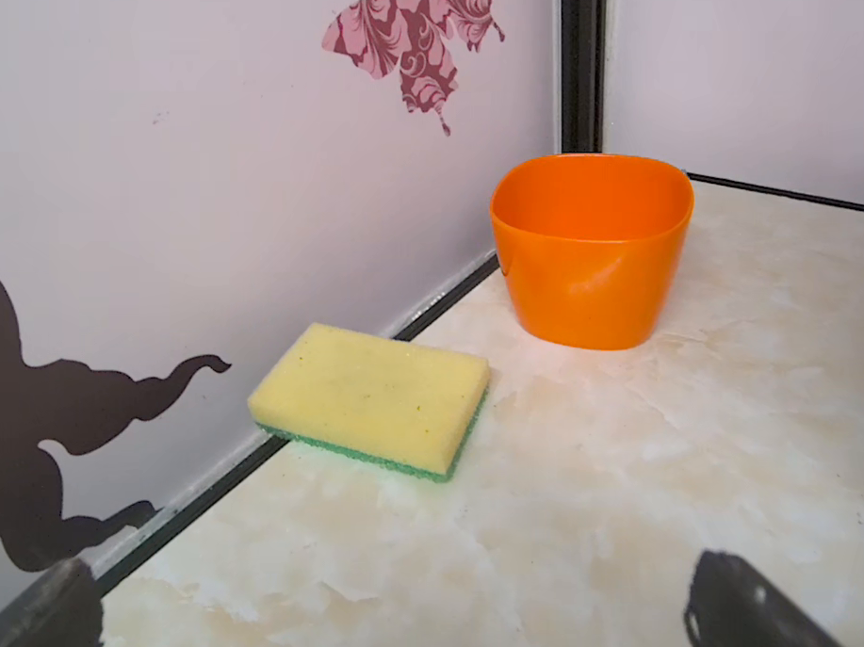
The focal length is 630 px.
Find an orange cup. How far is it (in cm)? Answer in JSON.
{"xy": [591, 215], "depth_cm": 42.3}
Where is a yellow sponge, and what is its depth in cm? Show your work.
Position in the image: (383, 399)
Edges: (350, 455), (383, 339)
Apparent size = sqrt((383 - 350)^2 + (455 - 339)^2) = 121 px
Actual size ≈ 6.5 cm
Distance from the camera = focal length * actual size / apparent size = 630 * 6.5 / 121 = 33.8 cm
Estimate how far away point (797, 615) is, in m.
0.079
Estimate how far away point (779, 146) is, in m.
0.521
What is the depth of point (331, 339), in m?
0.367
